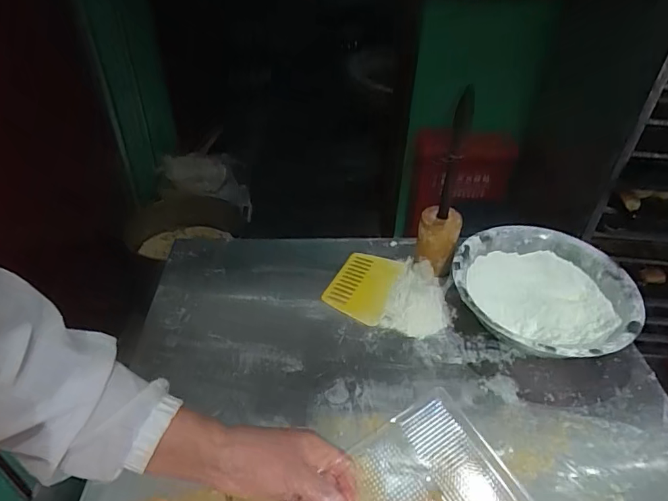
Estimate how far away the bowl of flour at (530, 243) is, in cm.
78.2
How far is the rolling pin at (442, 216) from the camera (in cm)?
79.8
